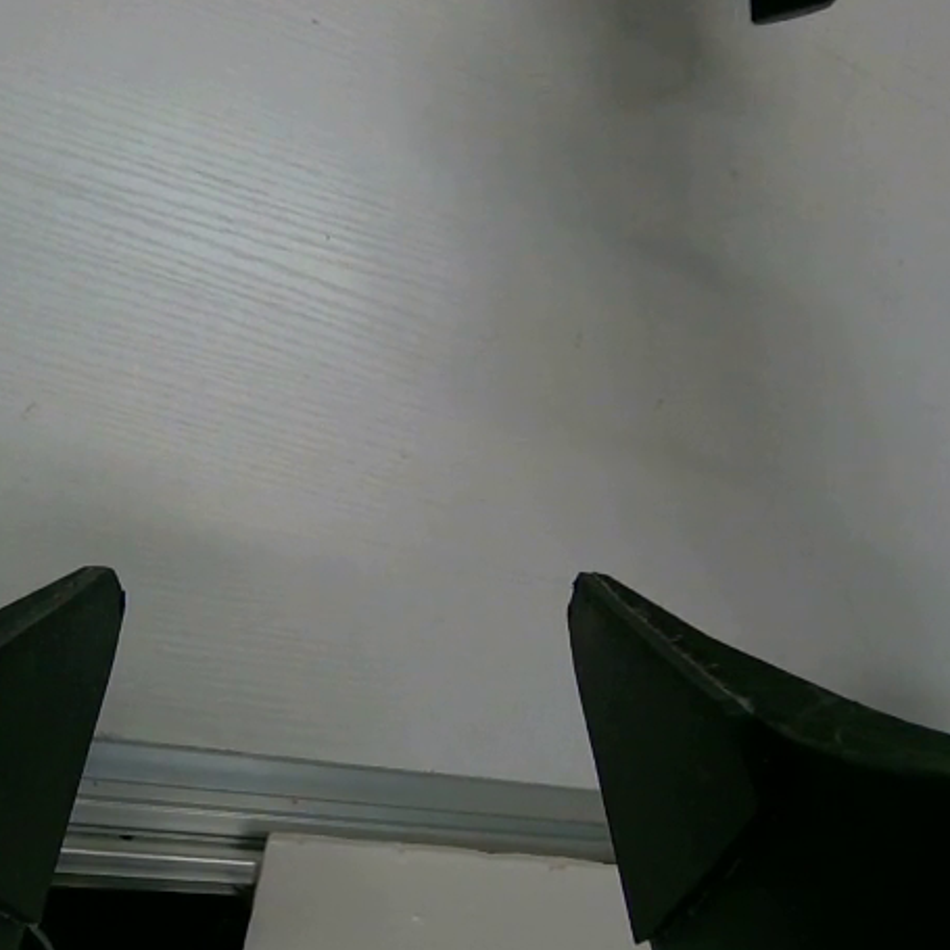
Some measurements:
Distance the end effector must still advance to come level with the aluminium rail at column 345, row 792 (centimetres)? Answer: 4.1 centimetres.
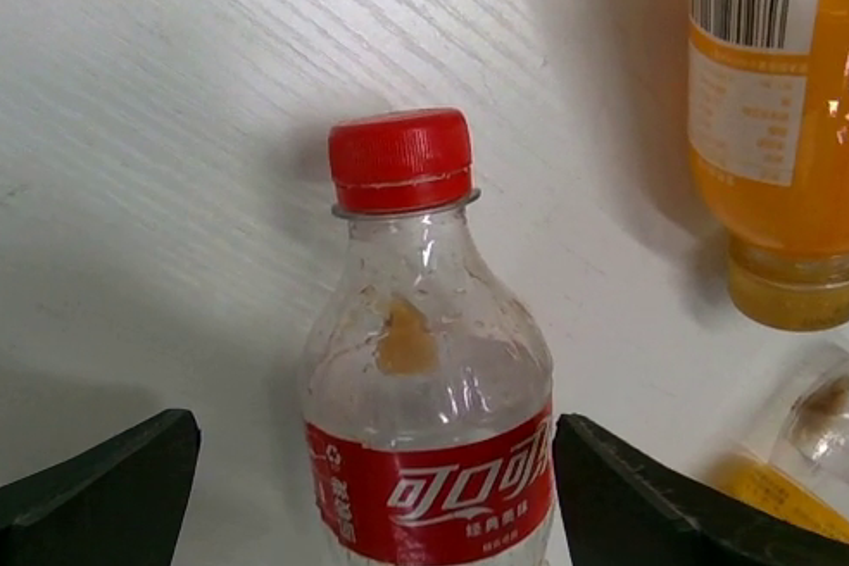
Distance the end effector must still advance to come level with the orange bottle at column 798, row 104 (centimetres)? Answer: 5.0 centimetres.
